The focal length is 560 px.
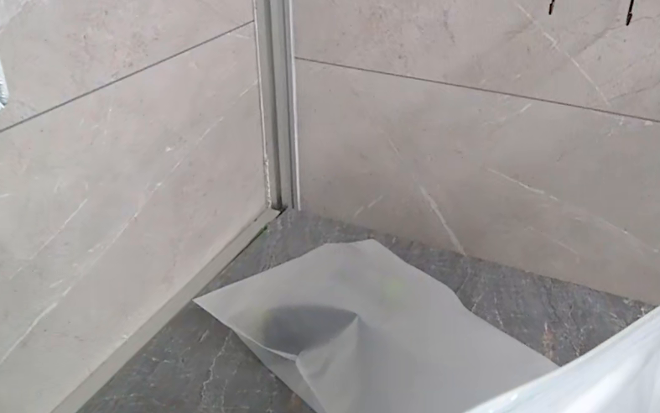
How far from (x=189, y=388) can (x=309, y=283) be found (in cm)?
14.4

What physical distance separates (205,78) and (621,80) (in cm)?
45.7

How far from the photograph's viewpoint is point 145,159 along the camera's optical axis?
0.589 meters

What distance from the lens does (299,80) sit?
2.512 ft

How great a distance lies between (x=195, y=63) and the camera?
2.083 feet

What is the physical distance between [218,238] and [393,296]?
0.245 meters

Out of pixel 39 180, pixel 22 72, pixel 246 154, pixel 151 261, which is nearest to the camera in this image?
pixel 22 72

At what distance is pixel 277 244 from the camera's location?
0.729 metres

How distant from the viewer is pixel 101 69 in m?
0.520

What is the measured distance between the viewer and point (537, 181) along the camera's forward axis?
683 millimetres

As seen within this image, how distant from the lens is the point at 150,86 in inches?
22.78

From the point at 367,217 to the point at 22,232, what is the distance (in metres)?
0.451

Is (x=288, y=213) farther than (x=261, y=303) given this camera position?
Yes

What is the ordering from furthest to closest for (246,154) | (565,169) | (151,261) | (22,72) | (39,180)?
(246,154)
(565,169)
(151,261)
(39,180)
(22,72)

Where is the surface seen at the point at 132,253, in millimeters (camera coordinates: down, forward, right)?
(46, 590, -195)

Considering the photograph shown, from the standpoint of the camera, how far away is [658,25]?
559mm

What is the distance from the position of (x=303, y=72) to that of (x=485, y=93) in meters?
0.240

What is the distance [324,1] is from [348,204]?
256mm

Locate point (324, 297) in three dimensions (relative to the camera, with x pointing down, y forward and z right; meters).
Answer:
(0.085, 0.554, -0.003)

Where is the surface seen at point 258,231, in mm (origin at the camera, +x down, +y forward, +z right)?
(33, 762, -90)

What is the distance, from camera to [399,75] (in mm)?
703

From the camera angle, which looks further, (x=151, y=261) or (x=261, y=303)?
(x=151, y=261)

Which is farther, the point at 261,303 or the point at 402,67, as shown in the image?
the point at 402,67
